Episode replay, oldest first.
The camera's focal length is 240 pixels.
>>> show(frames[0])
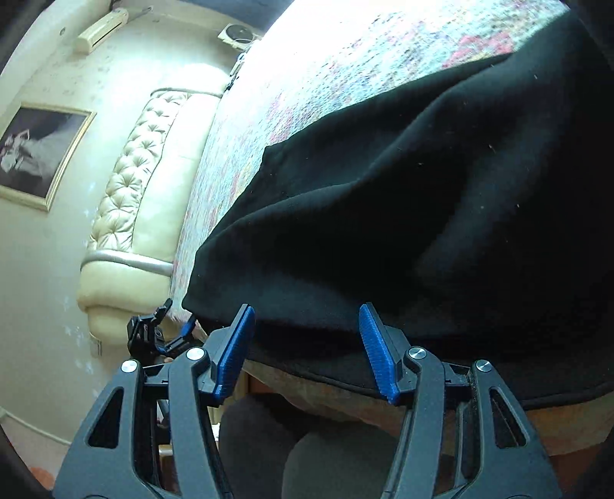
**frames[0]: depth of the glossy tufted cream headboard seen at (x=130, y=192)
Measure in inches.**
Its depth is about 39.8 inches.

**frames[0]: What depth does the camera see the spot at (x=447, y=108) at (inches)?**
Maybe 3.0 inches.

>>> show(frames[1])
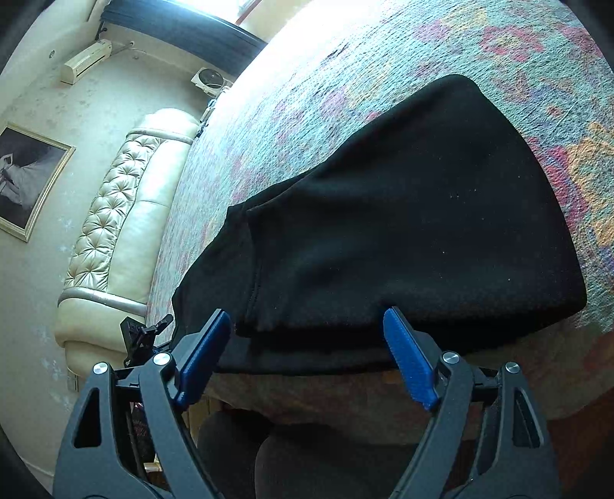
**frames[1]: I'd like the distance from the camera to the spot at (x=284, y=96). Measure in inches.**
Roughly 15.7 inches from the viewpoint.

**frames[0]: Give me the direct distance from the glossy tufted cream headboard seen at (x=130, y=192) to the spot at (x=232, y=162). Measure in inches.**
I'd say 37.2 inches.

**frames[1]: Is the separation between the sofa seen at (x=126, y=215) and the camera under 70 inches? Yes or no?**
yes

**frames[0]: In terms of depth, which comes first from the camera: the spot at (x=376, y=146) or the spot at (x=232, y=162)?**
The spot at (x=376, y=146).

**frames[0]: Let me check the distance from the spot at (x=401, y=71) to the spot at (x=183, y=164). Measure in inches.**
My estimate is 51.0 inches.

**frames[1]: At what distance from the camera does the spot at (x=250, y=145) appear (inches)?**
About 17.4 inches from the camera.

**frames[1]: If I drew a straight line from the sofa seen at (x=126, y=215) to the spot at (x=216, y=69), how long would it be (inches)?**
The distance is about 80.9 inches.

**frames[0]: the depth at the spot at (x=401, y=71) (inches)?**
About 5.6 inches from the camera.

